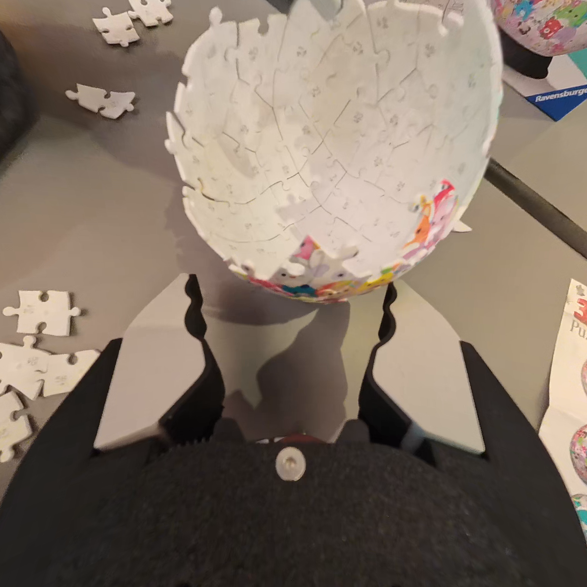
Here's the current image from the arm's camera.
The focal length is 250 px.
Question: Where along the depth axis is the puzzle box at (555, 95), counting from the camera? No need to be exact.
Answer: 0.22 m

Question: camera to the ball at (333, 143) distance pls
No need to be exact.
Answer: 0.14 m

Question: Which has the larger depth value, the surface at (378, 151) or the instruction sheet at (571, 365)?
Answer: the instruction sheet at (571, 365)

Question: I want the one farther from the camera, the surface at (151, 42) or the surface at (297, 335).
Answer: the surface at (151, 42)

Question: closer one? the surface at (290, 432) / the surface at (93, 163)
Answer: the surface at (290, 432)

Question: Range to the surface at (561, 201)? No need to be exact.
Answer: 0.22 m

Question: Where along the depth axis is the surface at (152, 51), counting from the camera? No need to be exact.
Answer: 0.20 m

